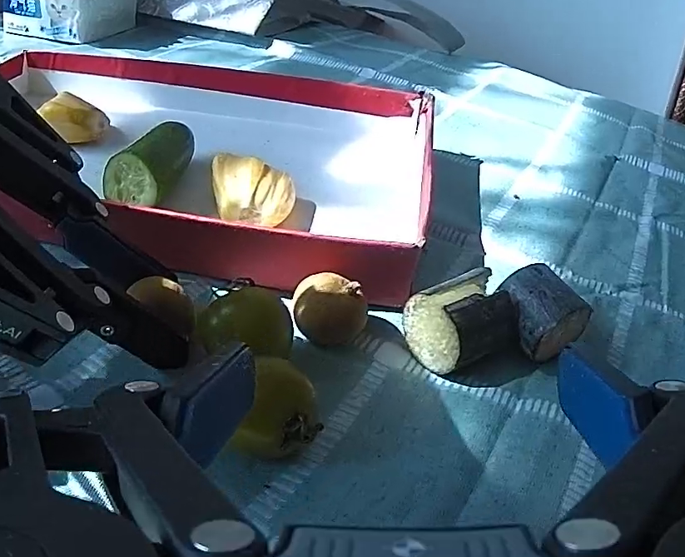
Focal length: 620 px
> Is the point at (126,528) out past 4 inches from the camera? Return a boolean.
false
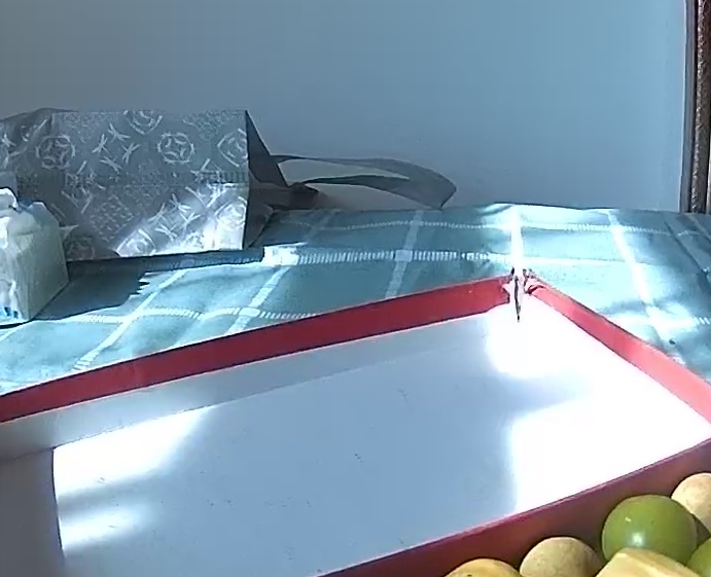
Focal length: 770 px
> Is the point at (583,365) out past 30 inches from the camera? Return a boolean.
false
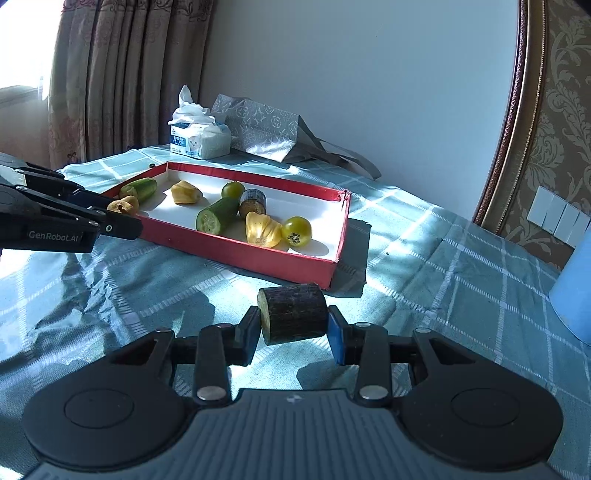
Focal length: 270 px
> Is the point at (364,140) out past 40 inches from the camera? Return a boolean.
false
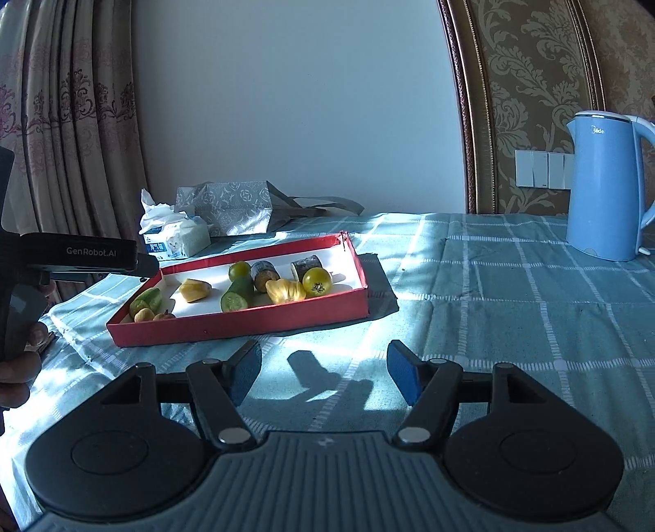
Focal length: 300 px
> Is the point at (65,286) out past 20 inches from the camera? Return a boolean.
true
